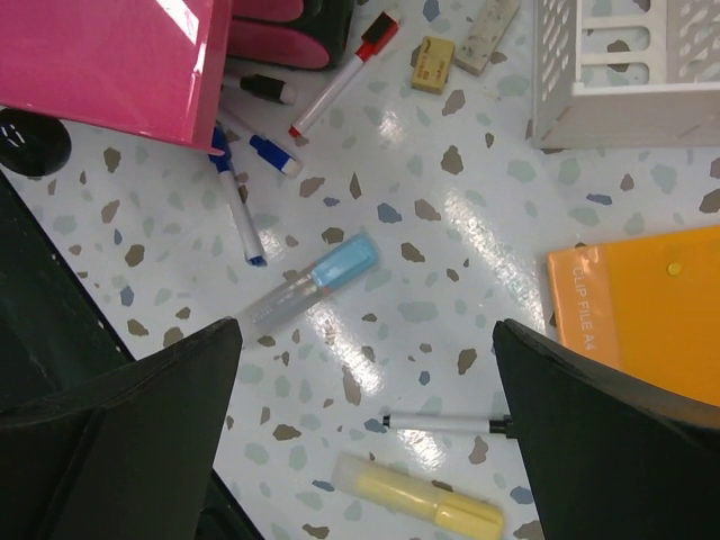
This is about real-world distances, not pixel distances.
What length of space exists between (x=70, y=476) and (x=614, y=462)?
0.292 feet

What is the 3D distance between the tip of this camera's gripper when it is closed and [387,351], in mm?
166

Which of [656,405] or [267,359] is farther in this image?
[267,359]

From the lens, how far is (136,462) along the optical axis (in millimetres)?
84

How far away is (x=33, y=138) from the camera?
0.20 m

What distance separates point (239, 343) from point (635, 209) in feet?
0.88

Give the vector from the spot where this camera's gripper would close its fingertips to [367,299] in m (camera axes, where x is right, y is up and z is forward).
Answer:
(0.000, 0.002, 0.164)

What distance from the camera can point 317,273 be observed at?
0.987 ft

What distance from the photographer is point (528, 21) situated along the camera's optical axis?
11.75 inches

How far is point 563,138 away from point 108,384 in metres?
0.28

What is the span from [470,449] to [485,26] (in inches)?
11.24

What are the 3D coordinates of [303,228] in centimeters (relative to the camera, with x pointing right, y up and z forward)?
(-4.7, 3.5, 32.0)

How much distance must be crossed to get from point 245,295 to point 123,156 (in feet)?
0.48

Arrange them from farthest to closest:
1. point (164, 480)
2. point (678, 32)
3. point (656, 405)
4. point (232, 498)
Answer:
point (232, 498), point (678, 32), point (164, 480), point (656, 405)

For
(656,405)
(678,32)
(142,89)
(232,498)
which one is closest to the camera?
(656,405)

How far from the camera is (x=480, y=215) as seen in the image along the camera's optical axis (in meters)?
0.30

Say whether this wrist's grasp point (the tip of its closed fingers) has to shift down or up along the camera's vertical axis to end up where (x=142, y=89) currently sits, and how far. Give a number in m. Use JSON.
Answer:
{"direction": "up", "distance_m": 0.092}

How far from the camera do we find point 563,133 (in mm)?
264

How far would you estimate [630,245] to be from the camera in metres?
0.28

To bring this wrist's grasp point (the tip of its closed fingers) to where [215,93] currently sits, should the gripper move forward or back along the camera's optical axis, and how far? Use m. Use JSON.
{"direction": "forward", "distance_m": 0.034}

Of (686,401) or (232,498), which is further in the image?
(232,498)

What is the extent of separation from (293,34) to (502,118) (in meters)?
0.15

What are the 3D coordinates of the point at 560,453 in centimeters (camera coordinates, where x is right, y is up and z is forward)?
(4.3, -4.0, 9.8)

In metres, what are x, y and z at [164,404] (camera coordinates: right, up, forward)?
(-0.044, -0.028, 0.096)

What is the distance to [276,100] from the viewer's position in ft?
1.04

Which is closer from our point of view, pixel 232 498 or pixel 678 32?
pixel 678 32

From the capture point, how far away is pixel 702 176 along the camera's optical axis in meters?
0.28
